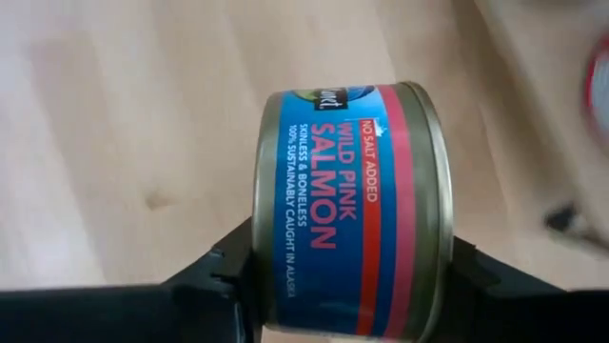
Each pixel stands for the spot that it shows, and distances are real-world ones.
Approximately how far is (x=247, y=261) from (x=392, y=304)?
0.036 metres

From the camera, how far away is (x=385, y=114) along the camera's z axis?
0.078 m

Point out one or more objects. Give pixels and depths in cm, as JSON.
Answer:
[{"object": "salmon can", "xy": [347, 210], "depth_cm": 6.9}]

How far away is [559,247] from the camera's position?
0.667ft

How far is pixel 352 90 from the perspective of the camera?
0.088 metres

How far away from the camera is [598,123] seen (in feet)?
0.503

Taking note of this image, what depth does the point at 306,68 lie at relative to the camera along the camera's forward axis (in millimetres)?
201

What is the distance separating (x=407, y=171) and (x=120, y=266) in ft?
0.728

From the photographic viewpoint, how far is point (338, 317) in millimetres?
77

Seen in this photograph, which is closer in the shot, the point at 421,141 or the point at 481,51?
the point at 421,141

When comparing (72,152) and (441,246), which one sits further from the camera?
(72,152)

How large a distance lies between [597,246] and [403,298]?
0.707ft

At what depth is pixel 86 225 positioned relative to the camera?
0.707 feet

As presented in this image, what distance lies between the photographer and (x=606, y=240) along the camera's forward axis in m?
0.165

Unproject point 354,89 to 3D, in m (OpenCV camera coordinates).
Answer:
(0.015, -0.024, 0.090)

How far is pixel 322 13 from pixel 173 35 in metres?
0.098

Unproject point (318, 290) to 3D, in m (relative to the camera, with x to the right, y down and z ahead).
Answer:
(0.004, 0.028, 0.073)
